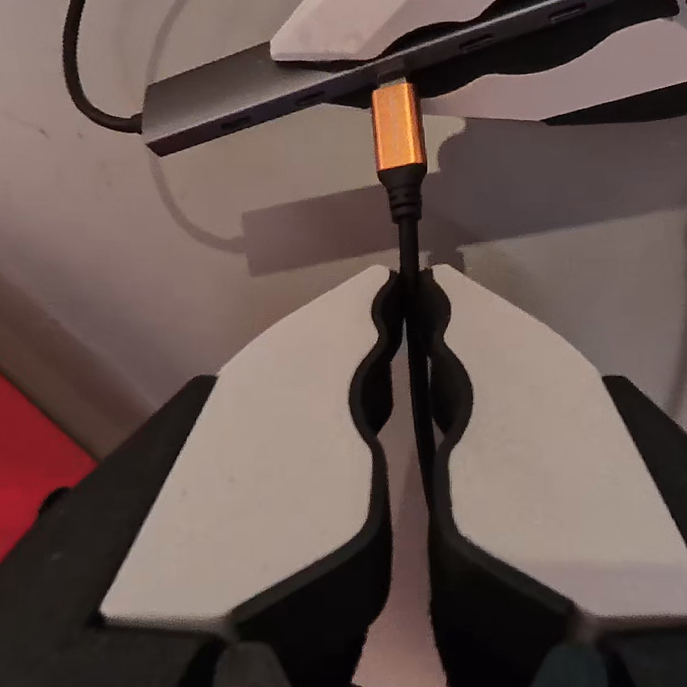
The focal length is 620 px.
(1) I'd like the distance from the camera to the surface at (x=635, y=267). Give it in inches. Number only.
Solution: 7.5
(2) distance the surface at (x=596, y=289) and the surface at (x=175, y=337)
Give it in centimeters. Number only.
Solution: 14.6
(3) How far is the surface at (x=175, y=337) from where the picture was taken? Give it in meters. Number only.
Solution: 0.231
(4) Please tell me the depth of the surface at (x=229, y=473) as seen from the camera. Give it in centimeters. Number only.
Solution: 8.2
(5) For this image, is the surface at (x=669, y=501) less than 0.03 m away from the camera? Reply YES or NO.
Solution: NO
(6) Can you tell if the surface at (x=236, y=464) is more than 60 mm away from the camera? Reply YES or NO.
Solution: YES
